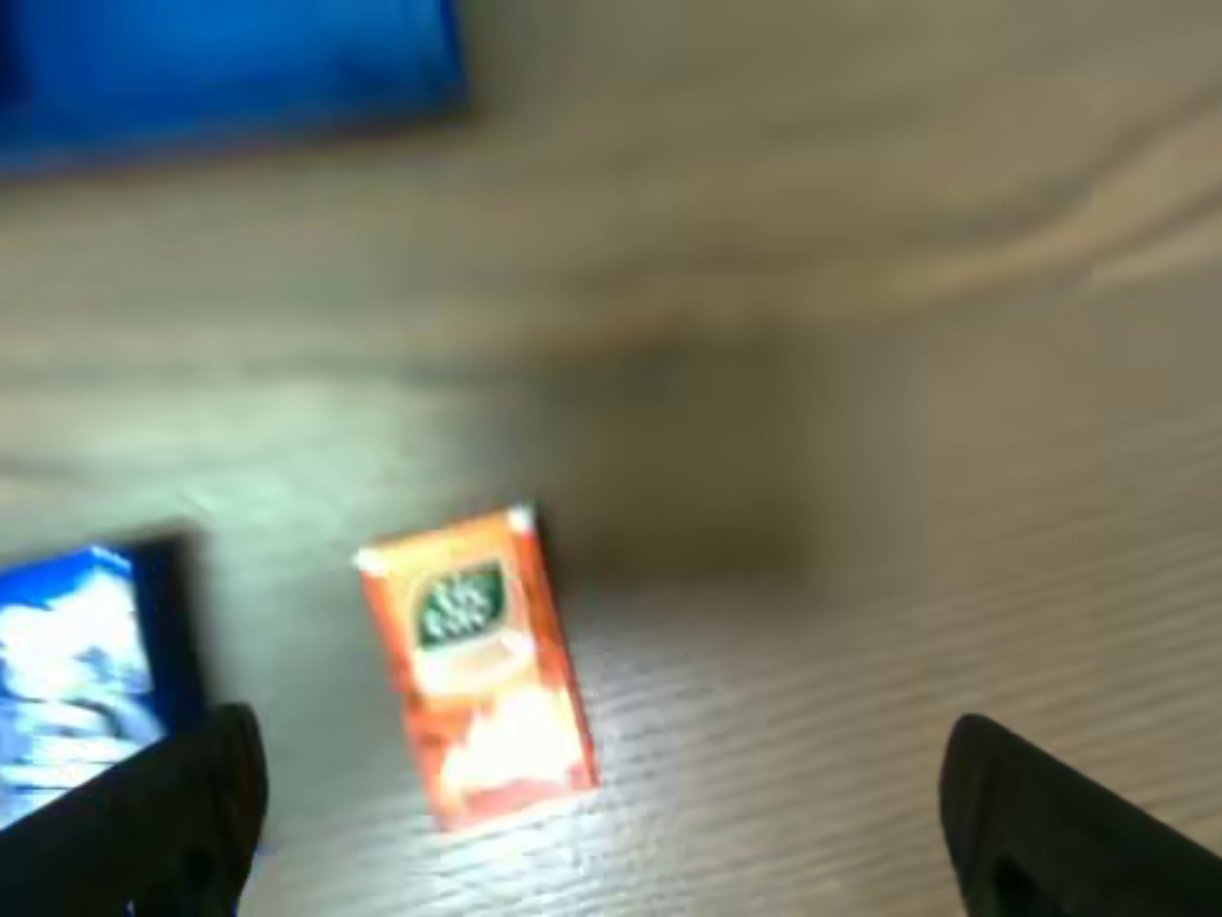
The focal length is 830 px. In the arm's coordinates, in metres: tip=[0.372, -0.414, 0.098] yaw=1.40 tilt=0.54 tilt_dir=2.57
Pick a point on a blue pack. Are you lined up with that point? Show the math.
Blue pack: at (52, 686)
Spot straight below the gripper: (516, 619)
Offset right in the image ≈ -0.097 m
Offset up in the image ≈ -0.012 m
Image right, in the arm's axes = (cos(yaw), sin(yaw)) = (cos(1.40), sin(1.40)) = (0.170, 0.985)
Image up, in the arm's axes = (-sin(yaw), cos(yaw)) = (-0.985, 0.170)
Move = offset right × image right + offset up × image up = -0.097 × (0.170, 0.985) + (-0.012) × (-0.985, 0.170) = (-0.005, -0.098) m
Target = tip + move = (0.372, -0.414) + (-0.005, -0.098) = (0.367, -0.512) m
Length of the move = √((-0.005)² + (-0.098)²) = 0.098 m
Lined up (within 0.02 m)? 0.098 ≥ 0.02, so no
